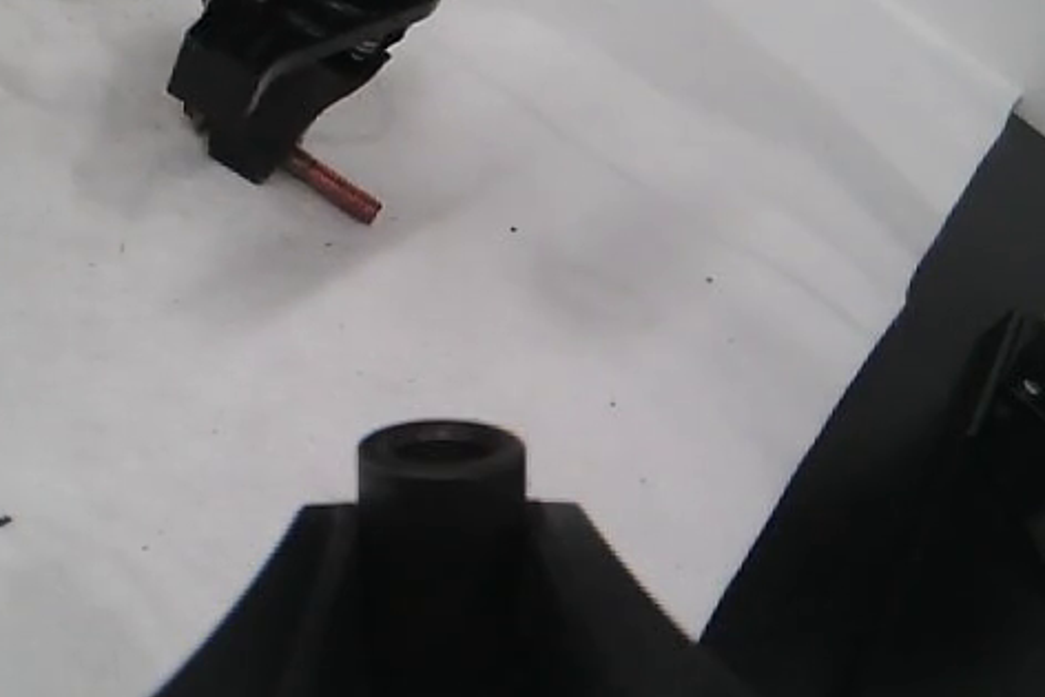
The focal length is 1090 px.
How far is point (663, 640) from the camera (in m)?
0.087
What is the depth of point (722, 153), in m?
0.505
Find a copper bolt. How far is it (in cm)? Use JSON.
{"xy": [353, 200], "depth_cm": 36.0}
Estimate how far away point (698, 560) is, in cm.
32.0
